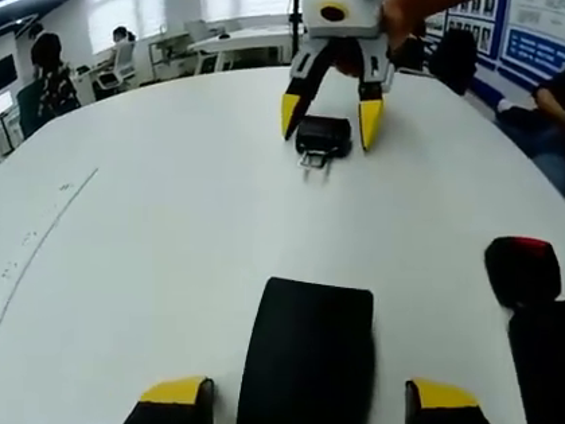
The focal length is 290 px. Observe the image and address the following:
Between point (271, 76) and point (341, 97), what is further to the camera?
point (271, 76)

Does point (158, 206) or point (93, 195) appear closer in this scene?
point (158, 206)

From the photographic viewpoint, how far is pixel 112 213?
233mm

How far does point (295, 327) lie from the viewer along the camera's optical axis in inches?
4.34

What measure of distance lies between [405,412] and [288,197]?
0.172m

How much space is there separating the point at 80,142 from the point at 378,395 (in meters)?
0.568

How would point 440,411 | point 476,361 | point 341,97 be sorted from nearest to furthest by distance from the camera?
point 440,411, point 476,361, point 341,97

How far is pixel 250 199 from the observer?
8.96 inches

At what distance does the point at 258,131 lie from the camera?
1.080 ft

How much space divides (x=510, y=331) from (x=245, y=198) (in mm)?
212

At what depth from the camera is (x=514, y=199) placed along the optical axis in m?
0.214

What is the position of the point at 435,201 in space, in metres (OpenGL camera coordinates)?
(0.127, 0.012, -0.214)

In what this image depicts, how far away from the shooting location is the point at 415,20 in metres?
0.264

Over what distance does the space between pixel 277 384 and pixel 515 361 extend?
5.17 inches

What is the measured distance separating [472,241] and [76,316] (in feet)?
0.960

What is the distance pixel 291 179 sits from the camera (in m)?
0.245

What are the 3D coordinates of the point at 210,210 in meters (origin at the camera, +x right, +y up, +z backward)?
(-0.057, 0.002, -0.221)

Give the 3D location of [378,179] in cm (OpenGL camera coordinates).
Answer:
(8.4, 3.0, -24.0)

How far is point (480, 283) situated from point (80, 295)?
0.920 feet

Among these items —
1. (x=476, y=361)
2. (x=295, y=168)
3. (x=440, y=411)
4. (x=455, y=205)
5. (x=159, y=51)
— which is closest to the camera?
(x=440, y=411)

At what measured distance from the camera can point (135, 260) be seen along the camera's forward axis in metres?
0.186

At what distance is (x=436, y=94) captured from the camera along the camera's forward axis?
46.9 centimetres

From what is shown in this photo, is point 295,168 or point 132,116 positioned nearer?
point 295,168
